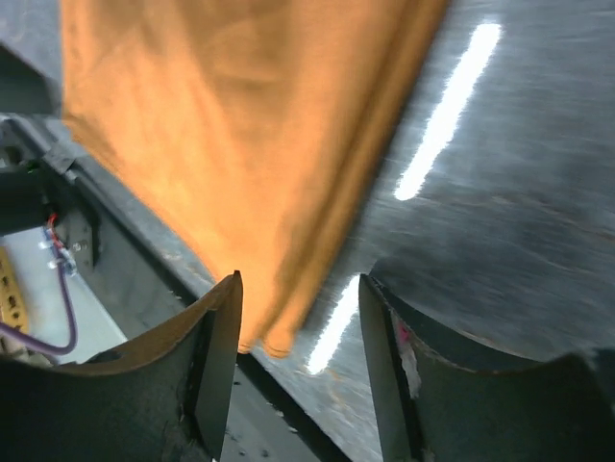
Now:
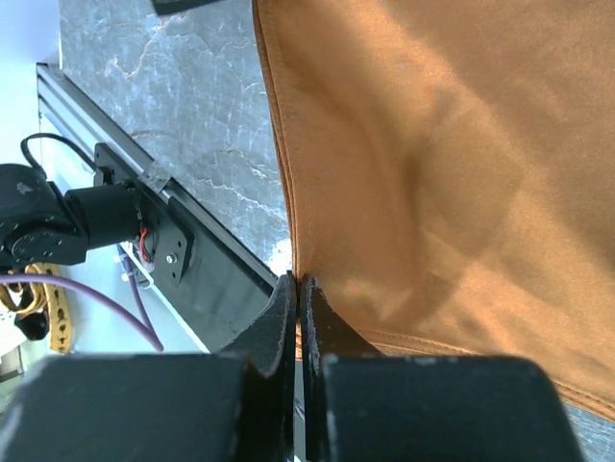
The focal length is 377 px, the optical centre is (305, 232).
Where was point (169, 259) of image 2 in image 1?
[77, 245]
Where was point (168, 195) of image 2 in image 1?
[73, 176]
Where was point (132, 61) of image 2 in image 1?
[17, 21]
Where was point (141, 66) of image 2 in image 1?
[26, 28]
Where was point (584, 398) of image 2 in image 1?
hidden
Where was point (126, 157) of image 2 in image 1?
[34, 135]
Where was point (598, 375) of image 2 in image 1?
hidden
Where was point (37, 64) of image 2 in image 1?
out of view
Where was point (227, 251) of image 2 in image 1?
[129, 238]
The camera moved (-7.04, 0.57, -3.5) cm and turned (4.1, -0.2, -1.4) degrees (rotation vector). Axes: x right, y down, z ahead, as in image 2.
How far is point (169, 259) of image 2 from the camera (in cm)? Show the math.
Match in image 1: (77, 245)
Lens distortion: small
Without the rotation = (77, 245) rotated by (-4.1, 0.2, 1.4) degrees = (77, 266)
Parallax in x = 77 - 169 = -92 px
Pixels from centre = 77 - 305 = -228 px
Depth = (focal length · move right - pixels from centre · move ahead) / parallax = (377 · (-7.04) - (-228) · (-3.5)) / (-92) = (-2654.08 - 798) / (-92) = -3452.08 / (-92) = 37.5 cm
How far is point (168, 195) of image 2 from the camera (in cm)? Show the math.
Match in image 1: (73, 176)
Lens distortion: small
Without the rotation = (73, 176) rotated by (-4.1, 0.2, 1.4) degrees = (78, 198)
Parallax in x = 78 - 168 = -90 px
Pixels from centre = 78 - 305 = -227 px
Depth = (focal length · move right - pixels from centre · move ahead) / parallax = (377 · (-7.04) - (-227) · (-3.5)) / (-90) = (-2654.08 - 794.5) / (-90) = -3448.58 / (-90) = 38.3 cm
